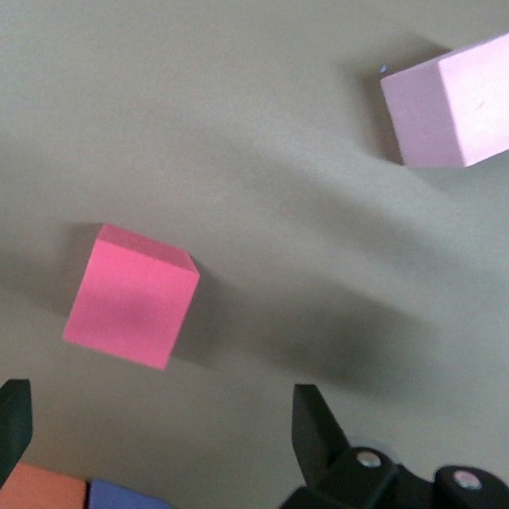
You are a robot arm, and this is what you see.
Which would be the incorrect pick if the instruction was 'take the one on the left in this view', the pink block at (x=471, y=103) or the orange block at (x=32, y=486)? the pink block
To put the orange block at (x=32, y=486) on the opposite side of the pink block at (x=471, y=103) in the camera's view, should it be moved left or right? right
